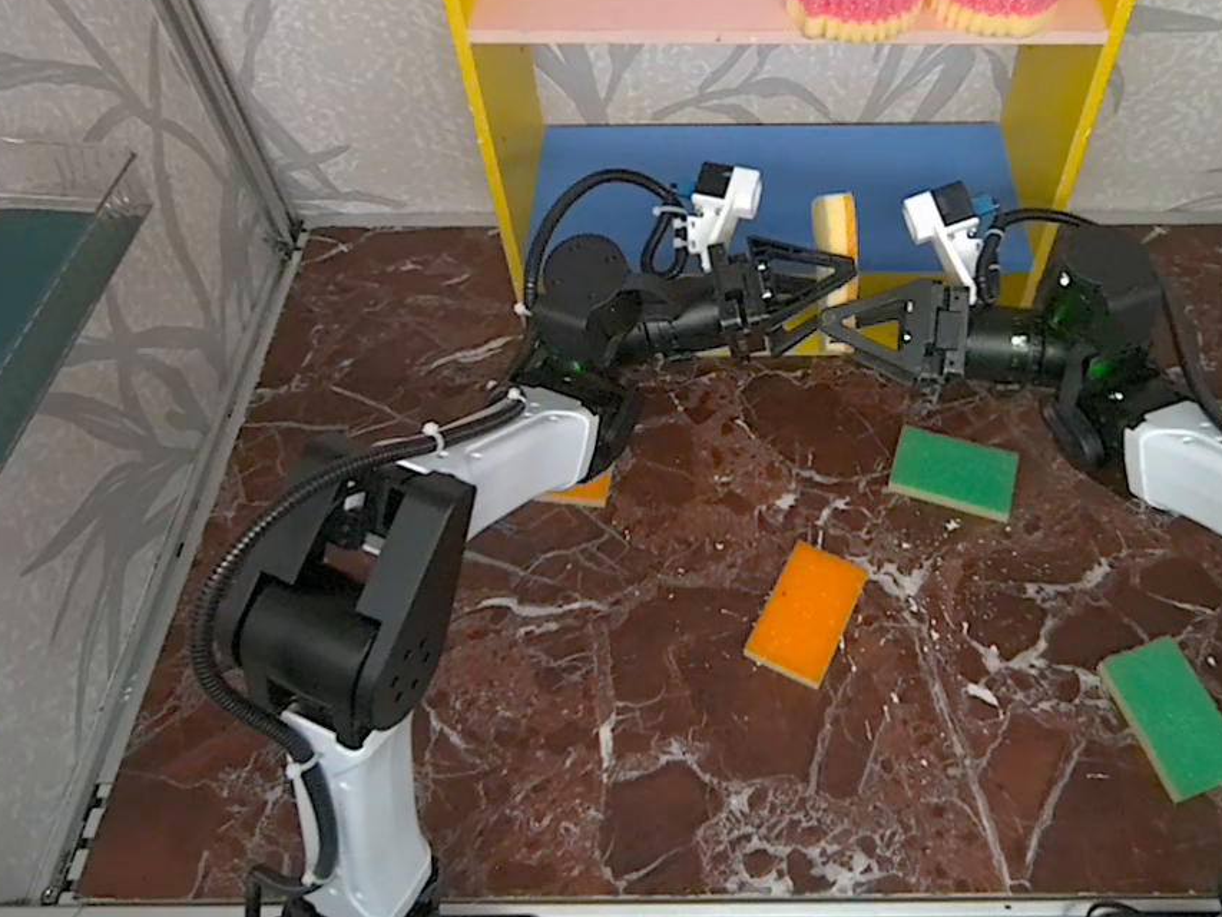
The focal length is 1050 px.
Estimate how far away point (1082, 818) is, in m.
0.827
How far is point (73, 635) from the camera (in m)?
0.901
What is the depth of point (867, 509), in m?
1.003
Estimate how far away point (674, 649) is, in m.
0.911
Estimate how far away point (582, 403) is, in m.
0.718
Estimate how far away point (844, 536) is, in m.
0.982
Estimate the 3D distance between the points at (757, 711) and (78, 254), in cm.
61.4
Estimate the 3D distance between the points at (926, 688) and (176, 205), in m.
0.863
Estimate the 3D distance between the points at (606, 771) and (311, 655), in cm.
40.8
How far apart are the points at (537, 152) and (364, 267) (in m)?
0.259
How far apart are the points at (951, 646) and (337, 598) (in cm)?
57.2
